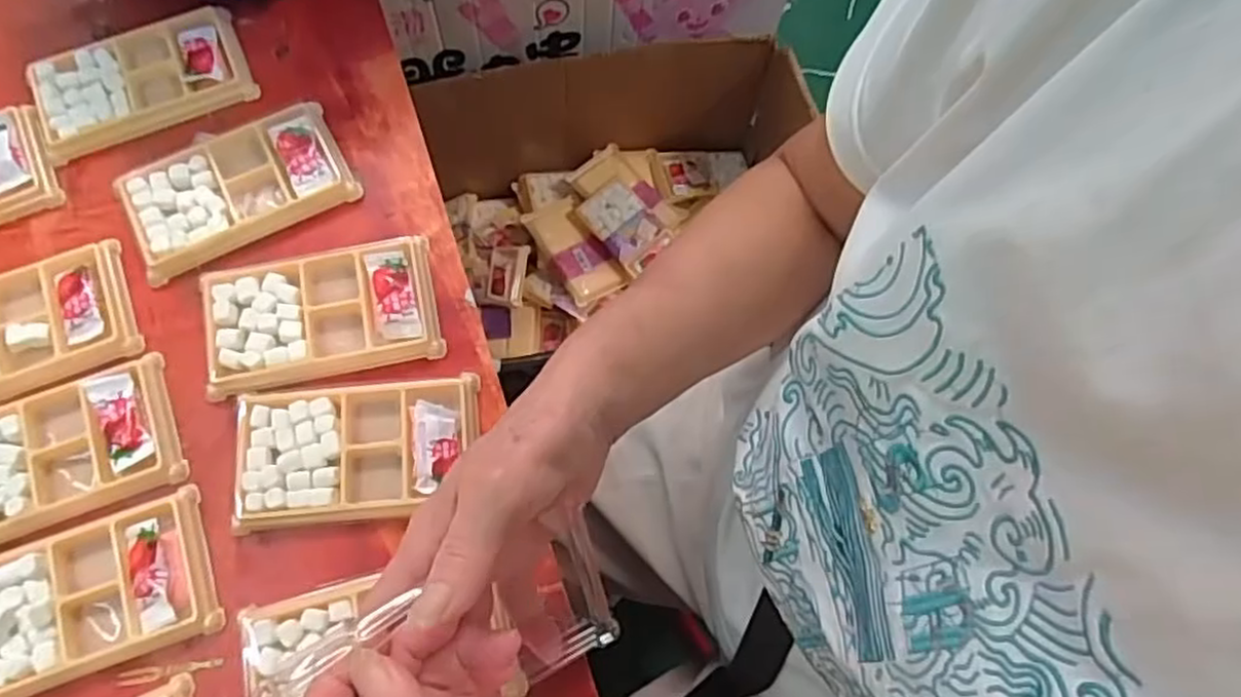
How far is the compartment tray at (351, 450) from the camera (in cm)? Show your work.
Edges: (236, 458), (479, 434)
True span ≈ 13.8 cm
Span in the image = √((479 - 236)² + (458 - 434)²) = 244 px
Focal length ≈ 740 px
Depth = focal length · true span / span in the image = 740 · 13.8 / 244 = 41.9 cm
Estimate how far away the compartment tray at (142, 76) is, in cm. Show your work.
Edges: (39, 117), (242, 47)
True span ≈ 14.4 cm
Span in the image = √((242 - 39)² + (117 - 47)²) = 215 px
Depth = focal length · true span / span in the image = 740 · 14.4 / 215 = 49.6 cm
